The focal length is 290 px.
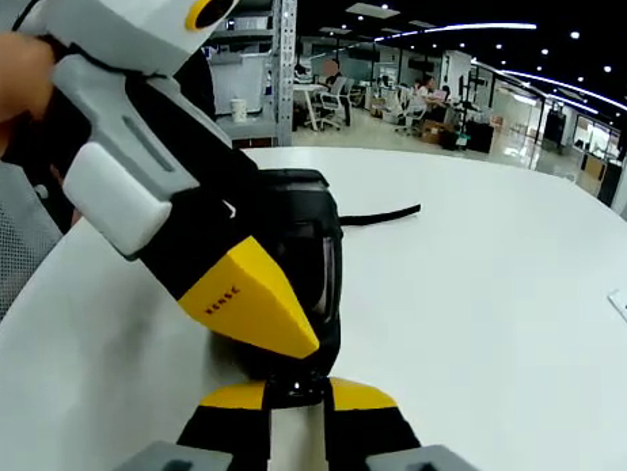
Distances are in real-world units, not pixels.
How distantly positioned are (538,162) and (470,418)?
5.42 m

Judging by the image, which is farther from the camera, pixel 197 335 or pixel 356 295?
pixel 356 295

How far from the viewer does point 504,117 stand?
4452 millimetres

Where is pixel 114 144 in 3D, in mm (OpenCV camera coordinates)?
(-54, -26, 62)

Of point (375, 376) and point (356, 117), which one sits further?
point (356, 117)

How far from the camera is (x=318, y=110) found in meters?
4.09

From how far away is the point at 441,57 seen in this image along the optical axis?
4835mm

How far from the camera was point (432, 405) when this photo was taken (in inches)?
4.60

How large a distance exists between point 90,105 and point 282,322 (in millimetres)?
93

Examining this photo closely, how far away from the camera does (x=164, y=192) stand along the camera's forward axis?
71 mm

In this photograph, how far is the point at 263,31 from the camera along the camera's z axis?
5.307 feet

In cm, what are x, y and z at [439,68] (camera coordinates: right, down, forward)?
(269.6, -355.8, 493.2)

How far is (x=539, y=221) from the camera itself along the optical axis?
12.56 inches

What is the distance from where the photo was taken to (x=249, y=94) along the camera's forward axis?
1.03m

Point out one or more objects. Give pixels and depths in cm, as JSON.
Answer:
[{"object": "small dark end hook", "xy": [297, 387], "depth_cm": 11.1}]

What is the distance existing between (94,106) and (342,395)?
4.89 inches

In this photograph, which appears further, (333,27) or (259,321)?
(333,27)

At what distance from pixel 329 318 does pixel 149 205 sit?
81 mm
